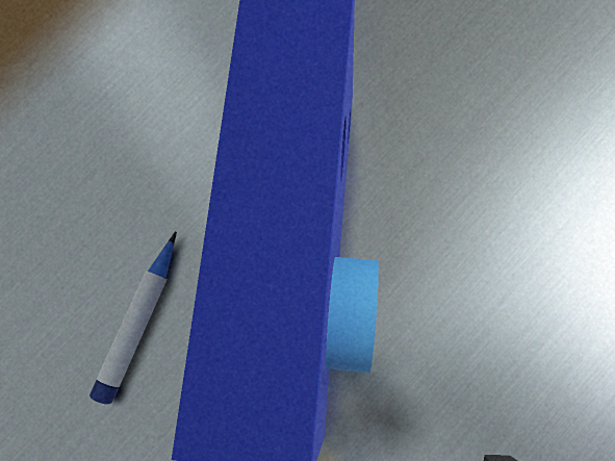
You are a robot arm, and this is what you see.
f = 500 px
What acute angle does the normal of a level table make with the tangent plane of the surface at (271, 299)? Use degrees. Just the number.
90
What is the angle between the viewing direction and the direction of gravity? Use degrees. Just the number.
17
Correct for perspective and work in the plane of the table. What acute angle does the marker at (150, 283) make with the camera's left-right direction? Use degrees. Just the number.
69
